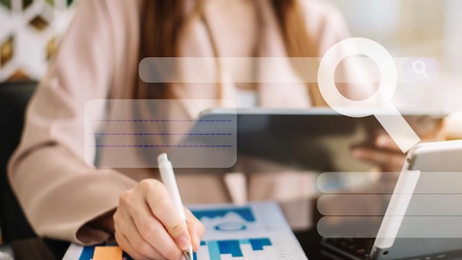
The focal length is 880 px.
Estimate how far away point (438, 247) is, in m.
0.784
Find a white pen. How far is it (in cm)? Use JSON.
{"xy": [172, 192], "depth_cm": 78.1}
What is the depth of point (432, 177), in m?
0.703
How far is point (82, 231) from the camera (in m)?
0.854
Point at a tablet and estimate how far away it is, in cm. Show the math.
Position in the image: (306, 135)
Endpoints: (190, 138), (444, 117)
Apparent size = sqrt((444 - 190)^2 + (138 - 117)^2) = 255 px
Actual size: about 27.2 cm
Depth = focal length * actual size / apparent size = 880 * 27.2 / 255 = 93.9 cm
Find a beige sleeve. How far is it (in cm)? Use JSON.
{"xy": [62, 133], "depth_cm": 104.8}
